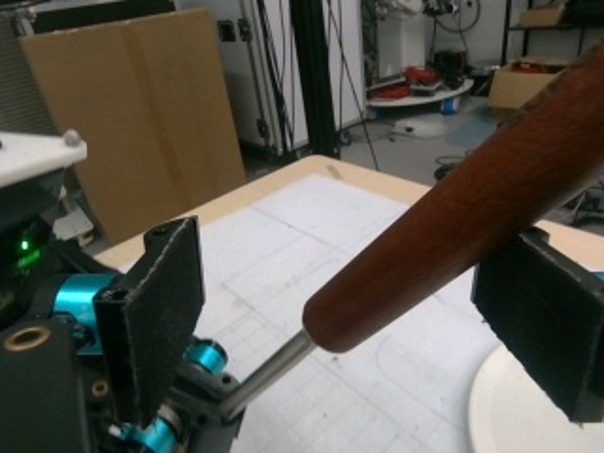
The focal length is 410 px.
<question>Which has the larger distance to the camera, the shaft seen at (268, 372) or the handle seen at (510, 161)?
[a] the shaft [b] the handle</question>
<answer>a</answer>
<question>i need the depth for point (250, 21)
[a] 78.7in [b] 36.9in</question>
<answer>a</answer>
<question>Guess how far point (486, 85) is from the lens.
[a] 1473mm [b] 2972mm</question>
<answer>b</answer>
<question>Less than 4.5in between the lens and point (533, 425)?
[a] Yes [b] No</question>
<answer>b</answer>
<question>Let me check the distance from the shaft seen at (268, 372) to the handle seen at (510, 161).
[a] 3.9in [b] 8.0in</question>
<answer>a</answer>
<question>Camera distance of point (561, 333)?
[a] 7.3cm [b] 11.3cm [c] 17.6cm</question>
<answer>a</answer>
